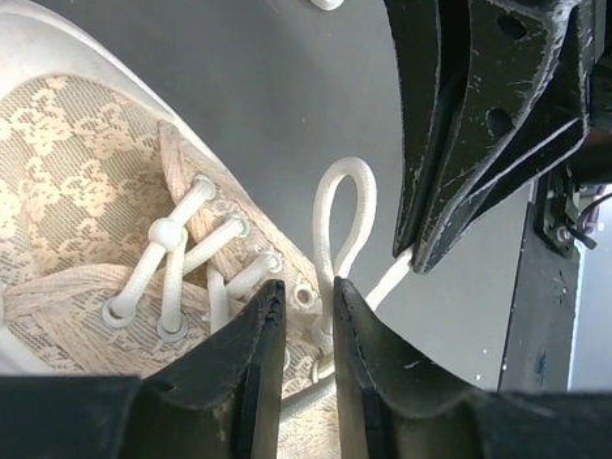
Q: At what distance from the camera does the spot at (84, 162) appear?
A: Around 5.7 in.
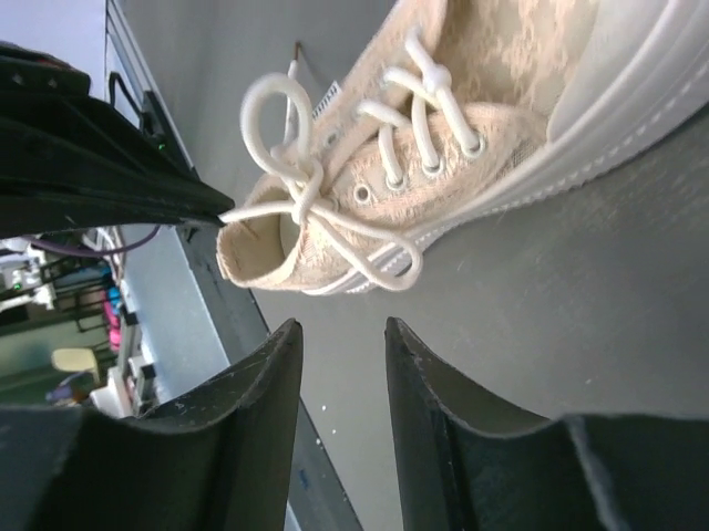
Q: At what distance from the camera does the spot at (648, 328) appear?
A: Around 6.3 in.
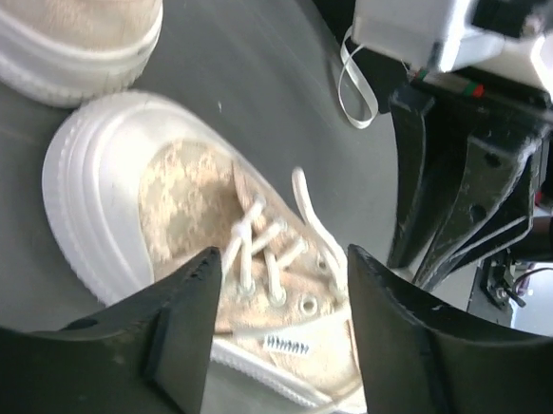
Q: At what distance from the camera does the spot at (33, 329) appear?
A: Around 6.6 in.
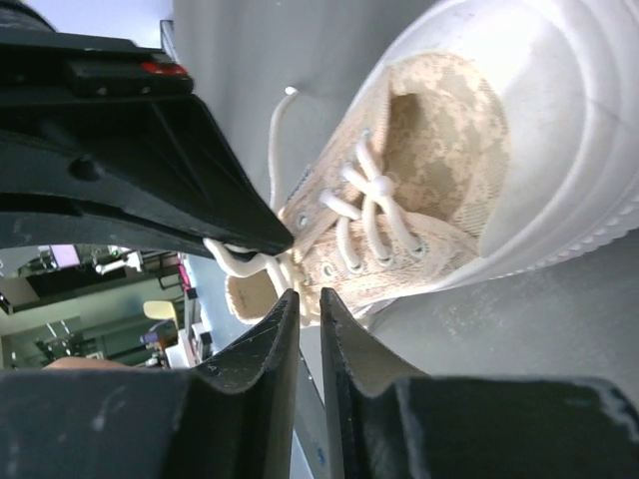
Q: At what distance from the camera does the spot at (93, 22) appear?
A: Around 24.8 in.
